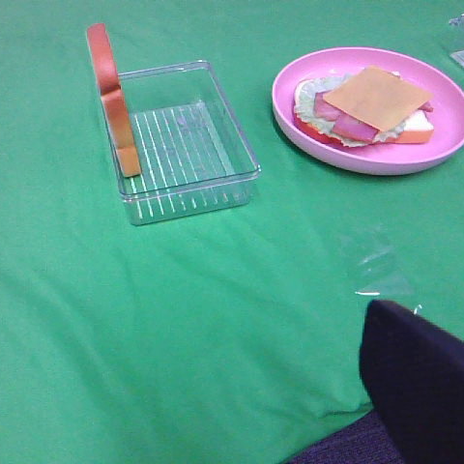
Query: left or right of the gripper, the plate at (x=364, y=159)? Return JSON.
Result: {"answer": "right"}
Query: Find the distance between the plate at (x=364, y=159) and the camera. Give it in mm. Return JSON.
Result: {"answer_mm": 467}
